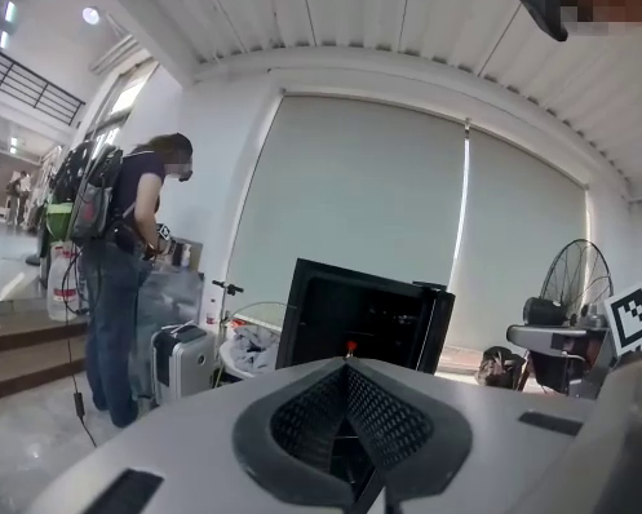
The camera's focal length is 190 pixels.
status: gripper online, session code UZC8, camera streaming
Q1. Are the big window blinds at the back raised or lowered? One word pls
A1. Lowered

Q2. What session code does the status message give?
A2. The session code is UZC8.

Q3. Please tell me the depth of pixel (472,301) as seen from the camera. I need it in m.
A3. 1.202 m

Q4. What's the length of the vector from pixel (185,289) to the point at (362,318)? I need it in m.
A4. 1.210 m

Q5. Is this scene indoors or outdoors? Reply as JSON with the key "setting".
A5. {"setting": "indoors"}

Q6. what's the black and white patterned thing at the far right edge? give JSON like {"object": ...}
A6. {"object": "fiducial marker"}

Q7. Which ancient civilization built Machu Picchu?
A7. The Inca

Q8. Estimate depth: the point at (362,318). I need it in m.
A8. 0.544 m

